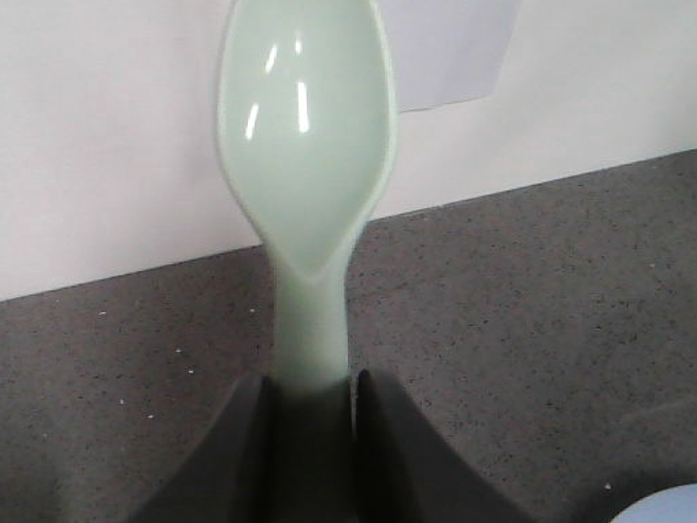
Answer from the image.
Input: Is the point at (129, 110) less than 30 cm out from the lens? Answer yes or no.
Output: No
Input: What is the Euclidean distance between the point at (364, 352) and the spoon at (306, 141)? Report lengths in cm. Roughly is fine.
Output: 39 cm or so.
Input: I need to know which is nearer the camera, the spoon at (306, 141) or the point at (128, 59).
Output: I'd say the spoon at (306, 141).
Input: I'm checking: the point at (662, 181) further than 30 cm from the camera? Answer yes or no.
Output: Yes
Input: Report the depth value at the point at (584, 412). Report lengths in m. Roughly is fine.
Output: Approximately 0.48 m.
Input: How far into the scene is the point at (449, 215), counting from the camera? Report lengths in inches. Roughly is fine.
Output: 24 in.
